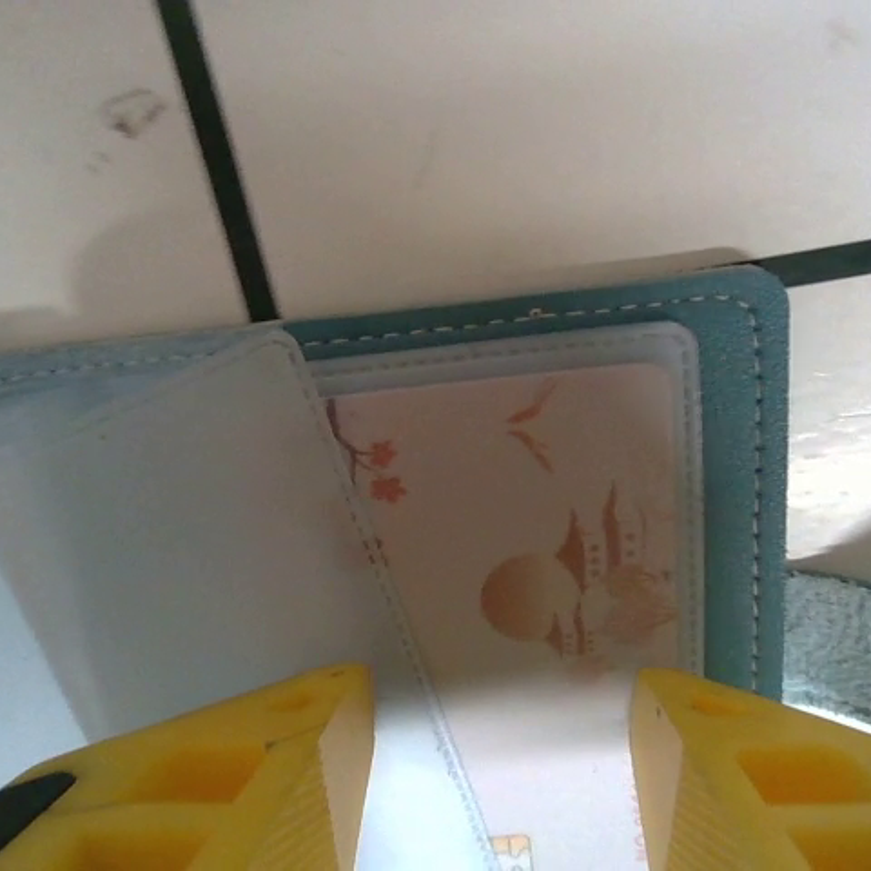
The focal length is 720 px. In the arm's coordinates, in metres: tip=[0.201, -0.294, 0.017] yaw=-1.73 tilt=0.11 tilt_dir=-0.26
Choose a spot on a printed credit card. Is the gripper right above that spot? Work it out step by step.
Printed credit card: at (548, 547)
Spot straight below the gripper: (500, 680)
Offset right in the picture: about 0.006 m
Offset up in the picture: about 0.020 m
Picture right, in the arm's axes = (cos(yaw), sin(yaw)) = (cos(-1.73), sin(-1.73)) = (-0.159, -0.987)
Picture up, in the arm's axes = (-sin(yaw), cos(yaw)) = (0.987, -0.159)
Move = offset right * picture right + offset up * picture up = 0.006 * (-0.159, -0.987) + 0.020 * (0.987, -0.159) = (0.019, -0.009) m
Target = tip + move = (0.201, -0.294) + (0.019, -0.009) = (0.220, -0.303) m
Length of the move = sqrt(0.019^2 + (-0.009)^2) = 0.021 m
Lined up (within 0.02 m)? 0.021 >= 0.02, so no
